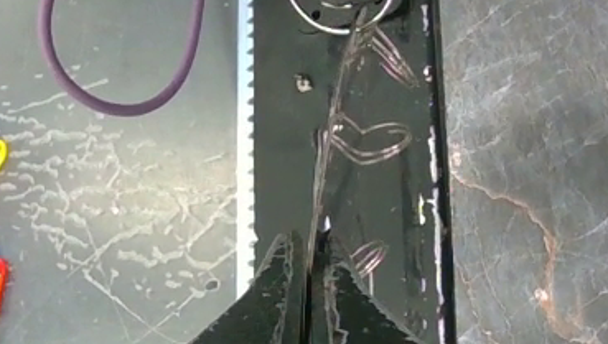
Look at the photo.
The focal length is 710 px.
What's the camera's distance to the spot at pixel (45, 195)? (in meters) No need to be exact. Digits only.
0.52
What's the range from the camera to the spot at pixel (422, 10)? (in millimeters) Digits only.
388
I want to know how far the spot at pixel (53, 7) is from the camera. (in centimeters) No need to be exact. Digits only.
55
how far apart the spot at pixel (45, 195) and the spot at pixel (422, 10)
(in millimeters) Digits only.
307
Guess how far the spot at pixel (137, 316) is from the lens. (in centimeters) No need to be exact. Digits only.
46
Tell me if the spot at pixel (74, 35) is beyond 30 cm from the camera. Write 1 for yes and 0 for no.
1
